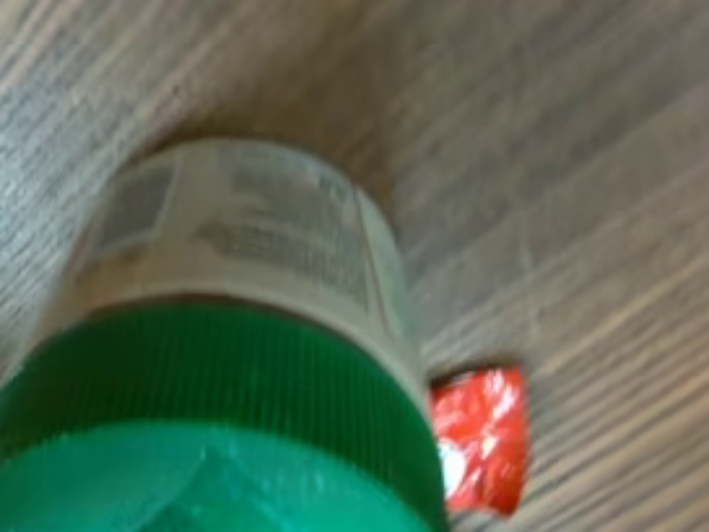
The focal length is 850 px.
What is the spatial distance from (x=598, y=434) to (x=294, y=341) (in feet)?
0.388

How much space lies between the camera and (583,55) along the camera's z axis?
155mm

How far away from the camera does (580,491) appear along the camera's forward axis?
206mm

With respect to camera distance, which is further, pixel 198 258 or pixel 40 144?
pixel 40 144

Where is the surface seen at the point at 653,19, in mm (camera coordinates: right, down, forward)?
(48, -40, 152)

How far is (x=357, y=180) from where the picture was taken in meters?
0.163

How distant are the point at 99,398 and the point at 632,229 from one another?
4.61 inches

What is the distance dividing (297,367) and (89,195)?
0.272ft

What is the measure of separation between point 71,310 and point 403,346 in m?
0.047

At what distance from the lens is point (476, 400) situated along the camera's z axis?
18.4cm

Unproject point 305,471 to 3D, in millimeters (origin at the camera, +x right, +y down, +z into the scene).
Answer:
(-5, 22, 90)

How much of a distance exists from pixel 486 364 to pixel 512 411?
11mm

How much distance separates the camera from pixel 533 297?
17.8 centimetres

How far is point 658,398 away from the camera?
0.193 metres

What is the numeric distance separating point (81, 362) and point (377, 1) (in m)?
0.084

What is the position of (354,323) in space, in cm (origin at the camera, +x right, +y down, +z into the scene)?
(0.0, 0.8, 11.2)

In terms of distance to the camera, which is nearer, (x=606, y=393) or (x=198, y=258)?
(x=198, y=258)

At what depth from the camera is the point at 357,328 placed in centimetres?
11.2

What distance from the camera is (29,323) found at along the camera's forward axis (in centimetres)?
17.5

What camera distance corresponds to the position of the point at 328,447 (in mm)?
89

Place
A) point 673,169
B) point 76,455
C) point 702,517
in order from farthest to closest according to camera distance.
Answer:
point 702,517
point 673,169
point 76,455

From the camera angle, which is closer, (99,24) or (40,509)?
(40,509)

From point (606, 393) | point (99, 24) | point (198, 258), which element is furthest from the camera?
point (606, 393)
